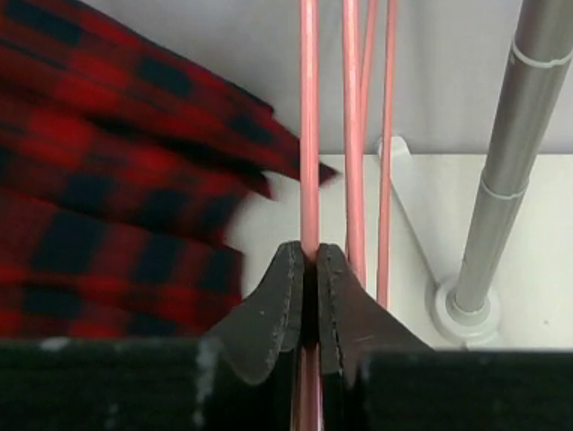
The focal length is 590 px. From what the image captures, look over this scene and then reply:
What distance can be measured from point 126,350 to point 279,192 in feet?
1.901

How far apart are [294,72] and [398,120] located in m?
0.115

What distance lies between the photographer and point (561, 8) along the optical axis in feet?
0.624

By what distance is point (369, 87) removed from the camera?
510mm

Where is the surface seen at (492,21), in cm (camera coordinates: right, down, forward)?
(15.7, -14.7, 43.4)

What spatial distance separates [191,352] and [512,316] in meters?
0.530

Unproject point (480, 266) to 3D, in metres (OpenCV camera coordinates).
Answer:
(0.129, 0.034, 0.387)

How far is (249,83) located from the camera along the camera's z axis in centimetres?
51.9

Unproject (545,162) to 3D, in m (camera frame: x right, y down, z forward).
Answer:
(0.268, -0.053, 0.594)

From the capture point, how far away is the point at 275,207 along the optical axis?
2.006 ft

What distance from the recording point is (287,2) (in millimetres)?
433

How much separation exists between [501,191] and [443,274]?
0.252 m

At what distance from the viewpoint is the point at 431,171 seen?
605 mm

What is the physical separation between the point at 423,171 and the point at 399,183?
0.035m

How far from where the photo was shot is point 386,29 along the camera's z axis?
443mm

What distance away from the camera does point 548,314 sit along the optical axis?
52.0 cm

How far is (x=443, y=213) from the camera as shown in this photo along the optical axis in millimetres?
578
